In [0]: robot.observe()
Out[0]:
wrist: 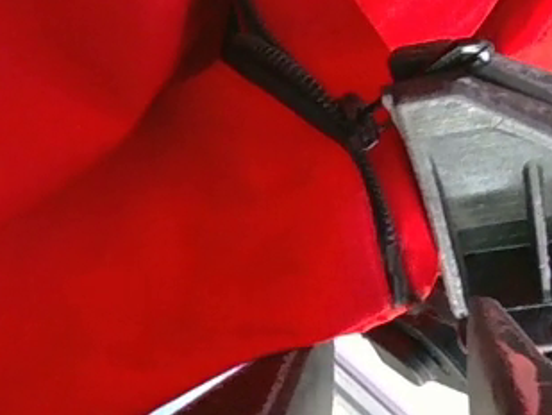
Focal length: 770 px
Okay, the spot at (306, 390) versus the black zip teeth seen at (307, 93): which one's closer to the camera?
The spot at (306, 390).
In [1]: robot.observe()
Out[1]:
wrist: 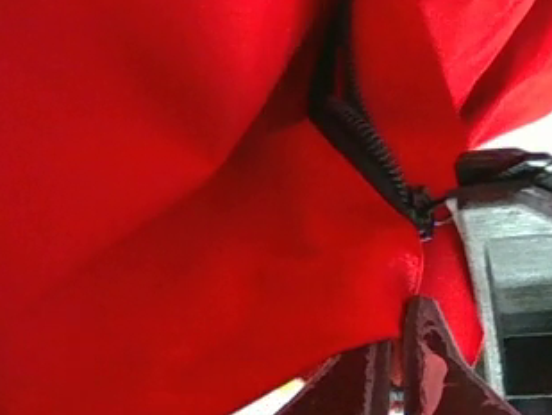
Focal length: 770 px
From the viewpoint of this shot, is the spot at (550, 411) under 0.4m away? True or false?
true
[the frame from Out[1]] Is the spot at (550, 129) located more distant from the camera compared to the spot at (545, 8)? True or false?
true
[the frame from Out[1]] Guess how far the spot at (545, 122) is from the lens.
It's 0.710m away.
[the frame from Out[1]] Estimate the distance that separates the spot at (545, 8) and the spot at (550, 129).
Straight line: 0.221m.
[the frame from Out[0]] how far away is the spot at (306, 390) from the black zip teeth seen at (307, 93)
That's roughly 0.064m.
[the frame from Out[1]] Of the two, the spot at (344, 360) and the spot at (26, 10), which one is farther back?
The spot at (26, 10) is the more distant one.
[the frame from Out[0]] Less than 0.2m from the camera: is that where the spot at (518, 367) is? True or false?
true
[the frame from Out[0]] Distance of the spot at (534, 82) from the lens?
About 0.152m from the camera.
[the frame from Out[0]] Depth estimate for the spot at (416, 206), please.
Roughly 0.169m.
